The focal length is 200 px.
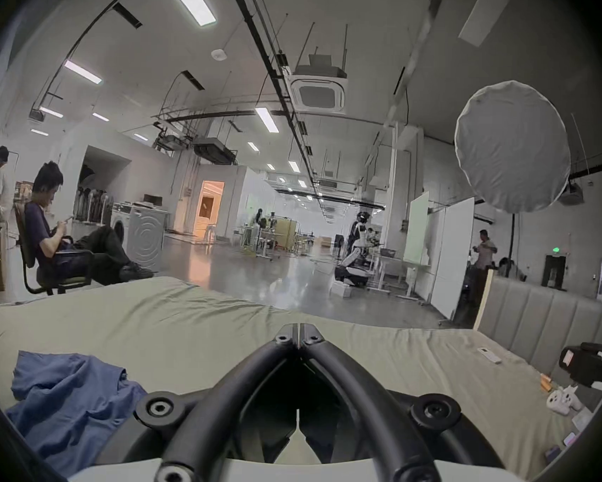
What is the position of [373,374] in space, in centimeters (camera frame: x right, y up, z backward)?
(23.2, -42.5, -52.7)

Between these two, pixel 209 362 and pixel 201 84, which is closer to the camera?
pixel 209 362

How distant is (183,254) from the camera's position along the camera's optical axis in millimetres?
4011

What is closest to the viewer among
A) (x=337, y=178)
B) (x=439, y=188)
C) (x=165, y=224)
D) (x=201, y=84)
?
(x=165, y=224)

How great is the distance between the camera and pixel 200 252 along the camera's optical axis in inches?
184.08

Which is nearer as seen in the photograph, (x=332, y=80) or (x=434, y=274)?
(x=332, y=80)

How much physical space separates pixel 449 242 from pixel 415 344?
277.6 cm

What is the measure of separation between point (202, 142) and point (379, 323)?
7019mm

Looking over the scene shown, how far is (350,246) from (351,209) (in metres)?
3.15

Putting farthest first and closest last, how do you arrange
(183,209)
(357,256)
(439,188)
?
1. (183,209)
2. (439,188)
3. (357,256)

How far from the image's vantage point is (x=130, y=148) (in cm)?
455.7

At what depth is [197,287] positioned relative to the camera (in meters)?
1.01

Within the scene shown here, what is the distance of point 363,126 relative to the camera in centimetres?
585.2

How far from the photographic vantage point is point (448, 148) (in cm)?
548.1

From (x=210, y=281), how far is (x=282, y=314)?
2229 millimetres

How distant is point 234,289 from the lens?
8.763 feet

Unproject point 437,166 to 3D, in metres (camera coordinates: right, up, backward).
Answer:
(4.691, 2.546, -5.596)

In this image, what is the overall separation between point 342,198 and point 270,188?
9.436 feet

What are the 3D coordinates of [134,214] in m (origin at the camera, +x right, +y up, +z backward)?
(-1.893, 0.297, -1.772)

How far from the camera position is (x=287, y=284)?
3442 mm

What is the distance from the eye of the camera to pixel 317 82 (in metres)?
2.52

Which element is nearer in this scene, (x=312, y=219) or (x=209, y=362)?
(x=209, y=362)

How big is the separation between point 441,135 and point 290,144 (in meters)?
5.44
